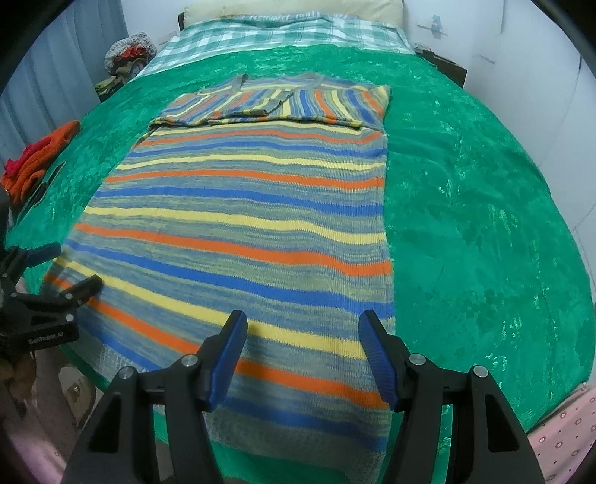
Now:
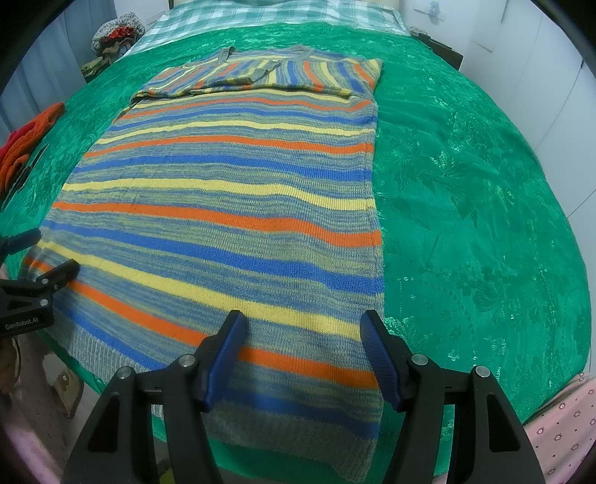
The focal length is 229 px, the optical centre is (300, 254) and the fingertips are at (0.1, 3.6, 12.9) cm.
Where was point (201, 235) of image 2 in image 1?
[228, 266]
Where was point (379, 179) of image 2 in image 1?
[389, 213]
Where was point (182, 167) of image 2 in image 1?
[206, 201]
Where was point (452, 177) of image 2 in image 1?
[458, 204]
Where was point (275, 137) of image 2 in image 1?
[293, 172]
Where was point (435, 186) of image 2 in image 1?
[441, 215]
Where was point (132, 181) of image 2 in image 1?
[157, 210]
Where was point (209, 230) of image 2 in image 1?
[235, 262]
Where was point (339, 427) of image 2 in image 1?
[352, 440]
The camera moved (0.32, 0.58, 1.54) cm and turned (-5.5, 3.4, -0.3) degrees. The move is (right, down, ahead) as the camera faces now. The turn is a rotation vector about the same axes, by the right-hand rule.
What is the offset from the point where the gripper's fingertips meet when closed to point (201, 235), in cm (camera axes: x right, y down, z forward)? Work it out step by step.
Match in image 1: (228, 266)
Lens distortion: too large to triangulate
Depth: about 13.6 cm
Right of the camera: about -6.3 cm
Down from the camera: about -1.2 cm
From the fingertips = (right, down, depth) - fingertips = (-6.3, -1.2, 13.6) - (0.1, 3.6, 12.9) = (-6.4, -4.8, 0.7) cm
If I closed now, would that point be between the fingertips? no
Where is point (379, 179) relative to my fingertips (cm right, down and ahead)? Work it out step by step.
Match in image 1: (389, 213)
Lens distortion: too large to triangulate
Depth: about 15.7 cm
Right of the camera: about 5.8 cm
Down from the camera: about -5.6 cm
From the fingertips = (right, down, depth) - fingertips = (5.8, -5.6, 15.7) - (0.1, 3.6, 12.9) = (5.7, -9.2, 2.8) cm
If I closed now, would that point be between the fingertips? no
